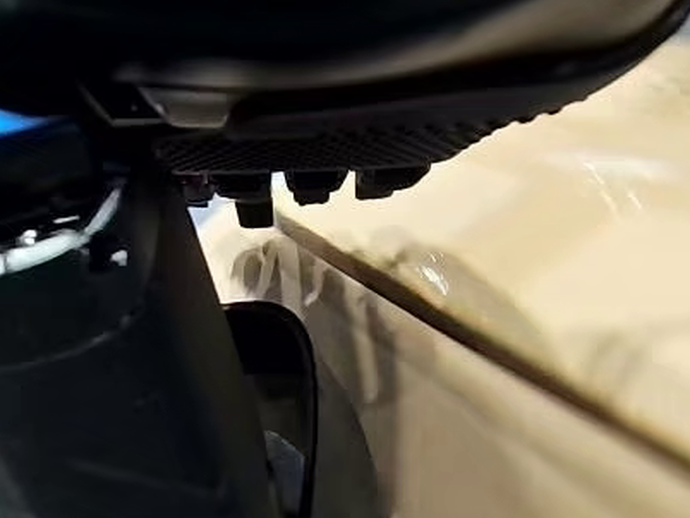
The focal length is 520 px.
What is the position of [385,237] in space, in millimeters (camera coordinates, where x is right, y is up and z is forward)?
(15, 8, 213)

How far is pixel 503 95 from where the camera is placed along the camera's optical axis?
0.208 ft

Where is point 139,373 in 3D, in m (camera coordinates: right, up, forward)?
(-0.023, -0.013, 0.055)

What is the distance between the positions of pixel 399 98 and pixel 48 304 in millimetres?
46

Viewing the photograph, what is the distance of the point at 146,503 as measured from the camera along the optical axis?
0.063 m

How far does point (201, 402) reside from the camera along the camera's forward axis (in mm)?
61

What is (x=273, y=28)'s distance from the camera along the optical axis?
0.050 metres

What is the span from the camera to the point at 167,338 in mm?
56

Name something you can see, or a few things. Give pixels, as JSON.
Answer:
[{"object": "cardboard", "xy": [579, 383]}]

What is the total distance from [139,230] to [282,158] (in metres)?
0.025

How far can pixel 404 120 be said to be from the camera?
0.223 feet

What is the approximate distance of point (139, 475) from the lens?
61 mm

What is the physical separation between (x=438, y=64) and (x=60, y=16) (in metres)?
0.038

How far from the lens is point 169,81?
0.052 meters

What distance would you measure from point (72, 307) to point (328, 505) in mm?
71
